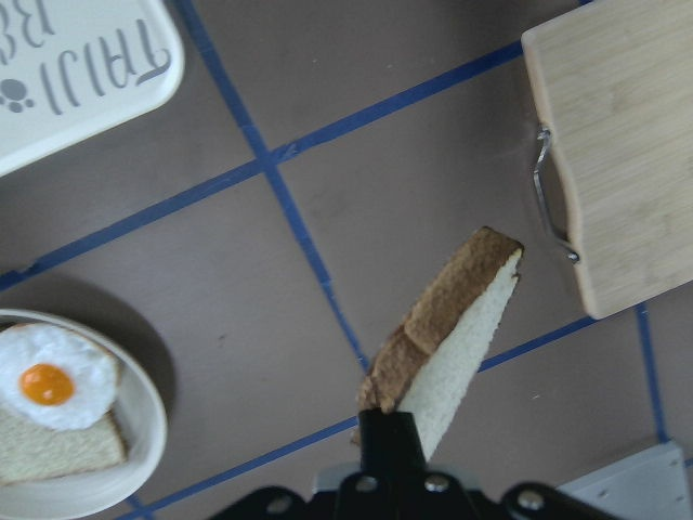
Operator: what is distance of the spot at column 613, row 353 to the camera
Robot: 45.1cm or so.
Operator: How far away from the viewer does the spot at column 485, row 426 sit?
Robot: The camera is 46.4cm from the spot at column 485, row 426.
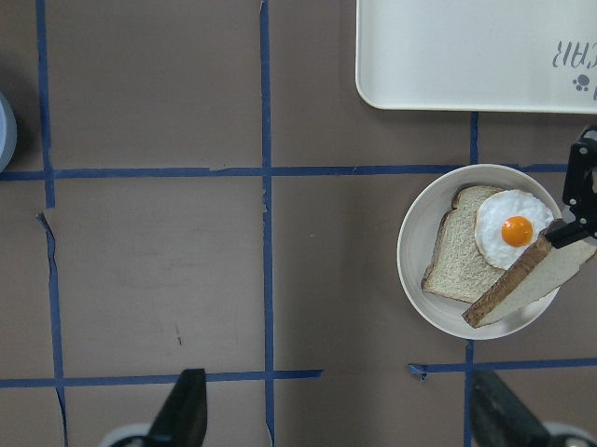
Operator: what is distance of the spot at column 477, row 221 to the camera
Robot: 48.2cm or so.
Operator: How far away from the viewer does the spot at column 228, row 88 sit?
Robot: The camera is 47.7cm from the spot at column 228, row 88.
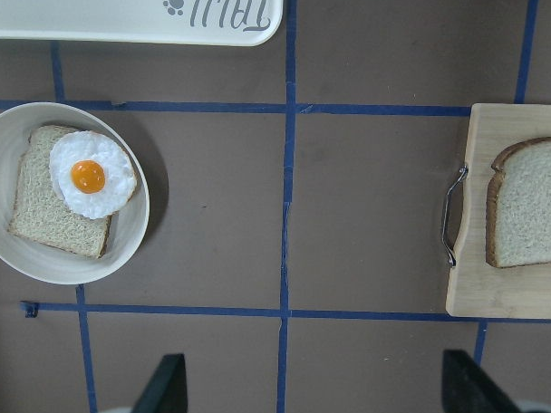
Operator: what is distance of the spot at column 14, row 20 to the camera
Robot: 42.6cm or so.
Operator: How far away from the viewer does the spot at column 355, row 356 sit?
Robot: The camera is 50.8cm from the spot at column 355, row 356.
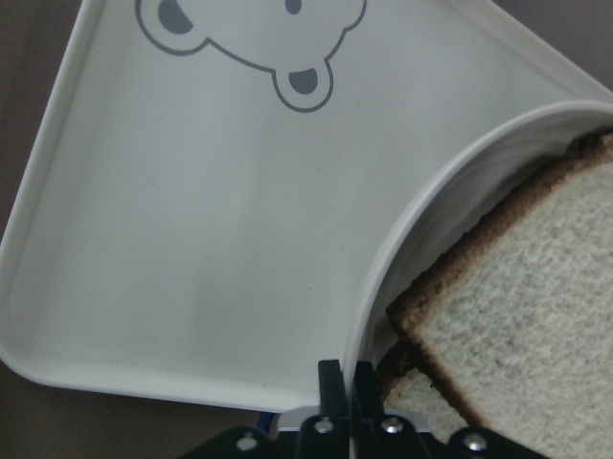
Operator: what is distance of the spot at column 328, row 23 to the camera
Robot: 24.4cm or so.
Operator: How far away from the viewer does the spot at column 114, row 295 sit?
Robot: The camera is 20.5cm from the spot at column 114, row 295.
